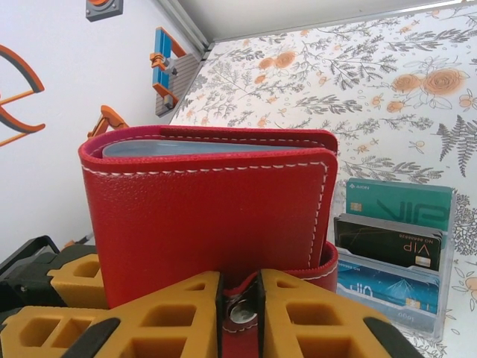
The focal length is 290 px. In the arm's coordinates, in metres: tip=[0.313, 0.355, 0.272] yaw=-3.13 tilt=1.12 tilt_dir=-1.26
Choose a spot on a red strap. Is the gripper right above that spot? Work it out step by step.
Red strap: at (240, 328)
Spot straight below the gripper: (241, 285)
Gap right in the image ≈ -0.005 m
Gap up in the image ≈ -0.012 m
Image right, in the arm's axes = (cos(yaw), sin(yaw)) = (cos(-3.13), sin(-3.13)) = (-1.000, -0.012)
Image up, in the arm's axes = (-sin(yaw), cos(yaw)) = (0.012, -1.000)
Move = gap right × image right + gap up × image up = -0.005 × (-1.000, -0.012) + (-0.012) × (0.012, -1.000) = (0.005, 0.012) m
Target = tip + move = (0.313, 0.355) + (0.005, 0.012) = (0.318, 0.367) m
Length of the move = √(0.005² + 0.012²) = 0.013 m
Lined up (within 0.02 m)? 0.013 < 0.02, so yes
